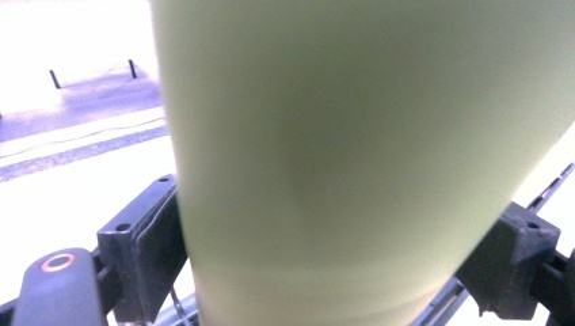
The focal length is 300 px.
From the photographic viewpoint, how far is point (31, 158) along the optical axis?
49.41 inches

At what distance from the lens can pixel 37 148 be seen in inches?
51.61

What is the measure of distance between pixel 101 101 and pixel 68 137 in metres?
0.373

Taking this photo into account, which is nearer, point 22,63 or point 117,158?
point 117,158

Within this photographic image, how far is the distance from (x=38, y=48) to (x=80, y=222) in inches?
75.77

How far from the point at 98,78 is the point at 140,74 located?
0.253 m

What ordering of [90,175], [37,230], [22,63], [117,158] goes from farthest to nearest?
1. [22,63]
2. [117,158]
3. [90,175]
4. [37,230]

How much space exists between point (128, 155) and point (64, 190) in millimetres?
65

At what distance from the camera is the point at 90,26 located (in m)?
1.649

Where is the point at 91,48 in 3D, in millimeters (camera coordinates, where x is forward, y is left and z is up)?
(1709, 1149, 673)

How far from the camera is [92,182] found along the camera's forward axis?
0.271 meters

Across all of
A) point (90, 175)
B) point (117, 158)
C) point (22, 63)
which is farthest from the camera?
point (22, 63)

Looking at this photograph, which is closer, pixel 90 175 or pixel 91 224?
pixel 91 224

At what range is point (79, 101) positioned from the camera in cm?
165.6

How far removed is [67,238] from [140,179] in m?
0.075

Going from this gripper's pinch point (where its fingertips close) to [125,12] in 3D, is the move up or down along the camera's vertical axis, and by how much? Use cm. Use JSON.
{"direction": "up", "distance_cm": 88.2}

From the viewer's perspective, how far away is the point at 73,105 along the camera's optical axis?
161.8cm

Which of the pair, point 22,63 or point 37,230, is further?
point 22,63

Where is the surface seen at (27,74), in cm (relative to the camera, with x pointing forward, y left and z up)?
(163.1, 145.1, 49.8)

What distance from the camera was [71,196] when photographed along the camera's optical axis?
255mm

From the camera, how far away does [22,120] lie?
1.468 meters

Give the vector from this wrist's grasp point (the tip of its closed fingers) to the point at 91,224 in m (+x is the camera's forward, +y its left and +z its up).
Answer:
(0.120, 0.166, -0.042)

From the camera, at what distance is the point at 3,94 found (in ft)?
5.300

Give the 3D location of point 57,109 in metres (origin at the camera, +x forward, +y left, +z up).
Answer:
(1.571, 1.239, 0.290)

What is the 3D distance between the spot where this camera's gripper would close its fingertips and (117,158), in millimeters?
262
